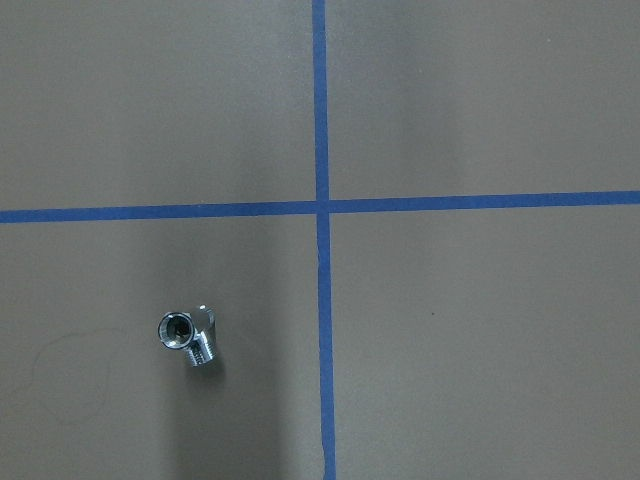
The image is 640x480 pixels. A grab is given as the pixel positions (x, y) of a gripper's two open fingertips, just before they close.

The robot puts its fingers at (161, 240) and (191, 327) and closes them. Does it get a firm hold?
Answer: No

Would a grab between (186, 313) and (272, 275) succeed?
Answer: No

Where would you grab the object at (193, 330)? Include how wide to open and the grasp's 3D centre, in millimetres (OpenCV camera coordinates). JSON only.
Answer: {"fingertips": [[175, 292], [204, 379]], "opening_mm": 64, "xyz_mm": [-92, 69, 325]}

